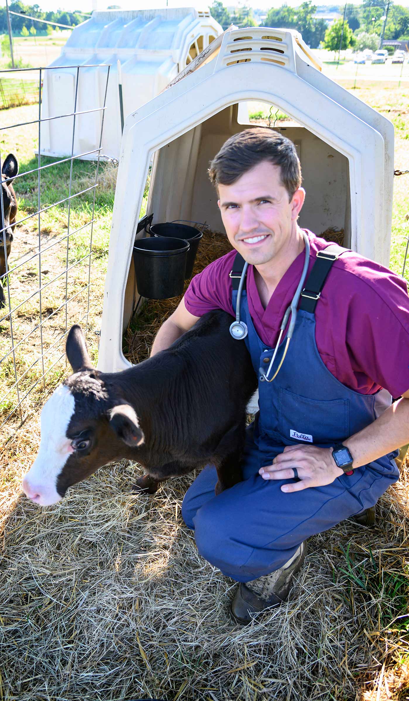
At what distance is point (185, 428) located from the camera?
248 cm

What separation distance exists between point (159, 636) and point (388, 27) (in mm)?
67770

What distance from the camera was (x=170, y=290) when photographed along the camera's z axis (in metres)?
4.03

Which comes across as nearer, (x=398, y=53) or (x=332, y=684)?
(x=332, y=684)

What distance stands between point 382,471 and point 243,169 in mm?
1478

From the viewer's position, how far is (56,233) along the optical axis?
21.4 ft

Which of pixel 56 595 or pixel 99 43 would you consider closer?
pixel 56 595

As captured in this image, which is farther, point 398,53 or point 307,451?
point 398,53

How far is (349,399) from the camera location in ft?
7.21

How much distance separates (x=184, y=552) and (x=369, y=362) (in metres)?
1.46

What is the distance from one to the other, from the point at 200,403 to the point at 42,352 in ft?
6.38

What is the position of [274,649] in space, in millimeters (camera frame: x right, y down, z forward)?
(312, 1324, 2253)

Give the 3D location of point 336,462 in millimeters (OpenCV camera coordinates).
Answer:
(554, 471, 2130)

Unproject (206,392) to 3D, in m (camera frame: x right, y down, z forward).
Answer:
(0.01, 0.21, 2.51)

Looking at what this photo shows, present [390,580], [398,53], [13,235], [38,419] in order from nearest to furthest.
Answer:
[390,580]
[38,419]
[13,235]
[398,53]

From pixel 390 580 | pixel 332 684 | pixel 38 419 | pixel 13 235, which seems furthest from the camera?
pixel 13 235

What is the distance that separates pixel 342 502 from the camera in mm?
2238

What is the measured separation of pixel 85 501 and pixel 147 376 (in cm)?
110

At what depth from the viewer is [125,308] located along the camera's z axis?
4.21 metres

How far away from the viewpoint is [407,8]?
206 ft

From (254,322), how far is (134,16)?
11043 millimetres

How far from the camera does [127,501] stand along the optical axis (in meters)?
3.02

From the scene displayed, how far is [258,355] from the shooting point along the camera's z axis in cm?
250
